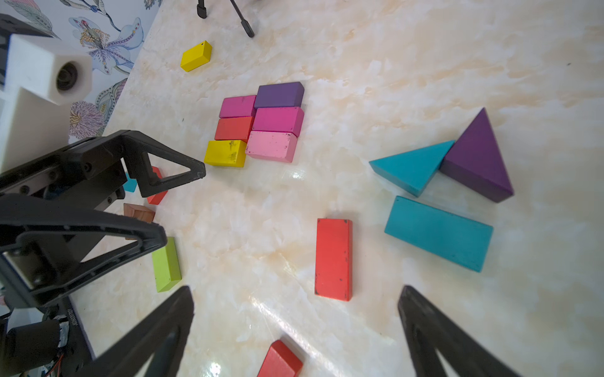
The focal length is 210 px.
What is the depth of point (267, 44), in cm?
30.9
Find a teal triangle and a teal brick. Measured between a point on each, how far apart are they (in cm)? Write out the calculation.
Teal triangle: pixel (411, 166), depth: about 15.5 cm
Teal brick: pixel (438, 233), depth: about 15.0 cm
Difference in the image plane: about 4.8 cm
Depth difference = 15.5 - 15.0 = 0.5 cm
Total distance = sqrt(difference in the image plane^2 + depth difference^2) = sqrt(4.8^2 + 0.5^2) = 4.8 cm
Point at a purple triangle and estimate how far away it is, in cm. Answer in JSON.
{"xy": [477, 159], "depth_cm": 13.8}
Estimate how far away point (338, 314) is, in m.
0.182
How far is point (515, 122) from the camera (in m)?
0.156
